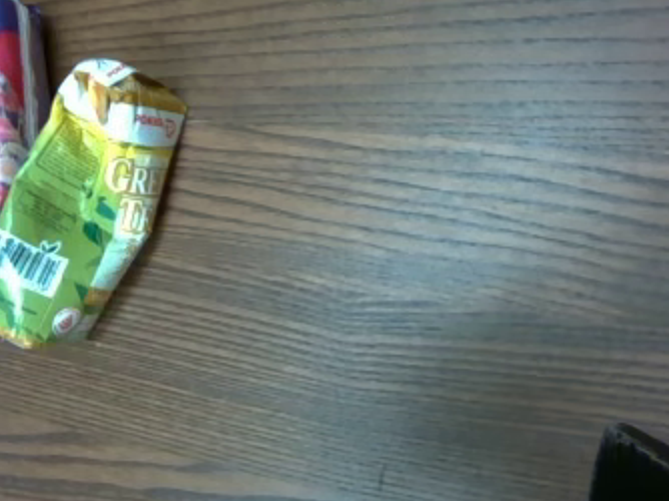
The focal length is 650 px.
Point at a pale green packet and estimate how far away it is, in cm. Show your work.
Position in the image: (77, 213)
Endpoints: (15, 343), (145, 77)
Size in the image = √((145 - 15)² + (343 - 77)²) = 296 px
Physical size ≈ 13.2 cm
Depth = focal length · physical size / size in the image = 650 · 13.2 / 296 = 29.0 cm
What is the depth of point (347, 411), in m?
0.293
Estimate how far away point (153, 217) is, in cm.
31.5
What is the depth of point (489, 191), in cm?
28.0
